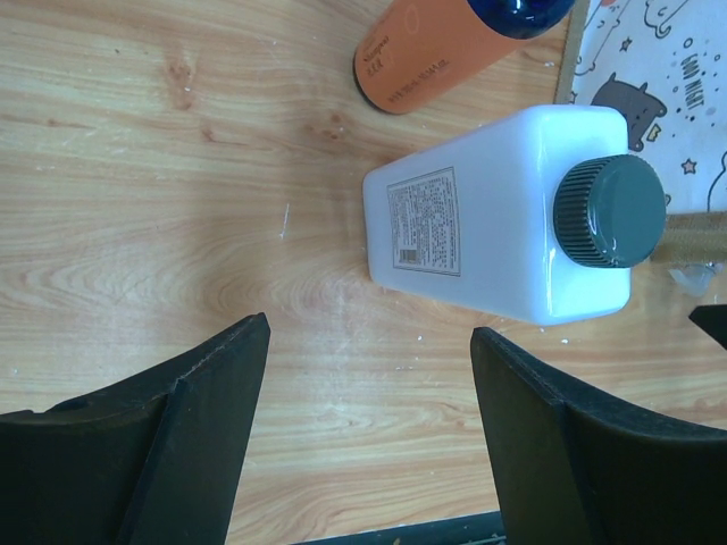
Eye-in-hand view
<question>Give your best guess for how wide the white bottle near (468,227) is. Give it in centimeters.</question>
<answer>Approximately 7.0 centimeters.</answer>
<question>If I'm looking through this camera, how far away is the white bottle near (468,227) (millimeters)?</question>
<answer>Roughly 179 millimeters from the viewpoint.</answer>
